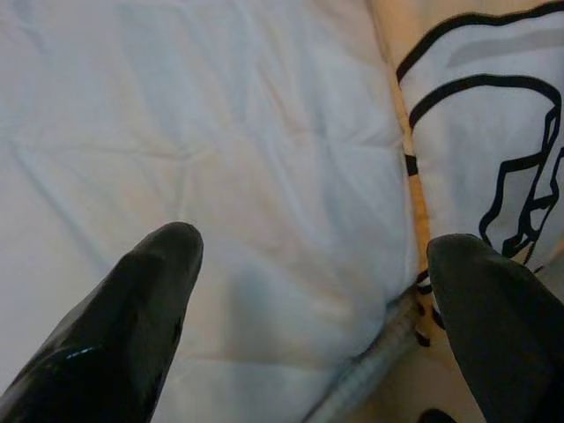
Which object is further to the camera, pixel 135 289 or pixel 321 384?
pixel 321 384

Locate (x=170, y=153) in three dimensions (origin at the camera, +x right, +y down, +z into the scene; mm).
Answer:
(-58, -31, 183)

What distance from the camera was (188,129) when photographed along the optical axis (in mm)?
189

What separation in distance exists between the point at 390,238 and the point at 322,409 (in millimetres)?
102

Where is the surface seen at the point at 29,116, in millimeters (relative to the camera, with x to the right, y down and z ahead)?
(-142, -54, 199)

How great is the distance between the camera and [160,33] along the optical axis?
0.738 feet

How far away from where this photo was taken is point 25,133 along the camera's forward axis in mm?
193

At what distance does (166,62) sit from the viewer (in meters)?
0.212

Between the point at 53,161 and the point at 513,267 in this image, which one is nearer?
the point at 513,267

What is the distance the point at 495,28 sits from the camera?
0.603ft

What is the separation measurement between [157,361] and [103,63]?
0.670ft

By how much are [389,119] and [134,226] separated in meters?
0.138

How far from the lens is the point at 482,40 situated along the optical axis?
0.183m

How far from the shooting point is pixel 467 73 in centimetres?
18.2

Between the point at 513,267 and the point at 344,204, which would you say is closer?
the point at 513,267

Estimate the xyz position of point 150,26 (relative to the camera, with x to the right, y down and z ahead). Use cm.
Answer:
(-8.6, -12.0, 22.8)

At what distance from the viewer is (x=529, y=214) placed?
19.6cm

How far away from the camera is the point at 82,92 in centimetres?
20.5

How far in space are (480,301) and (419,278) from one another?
12.0cm

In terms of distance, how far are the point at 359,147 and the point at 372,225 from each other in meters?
0.042

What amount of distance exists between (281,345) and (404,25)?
0.176 metres
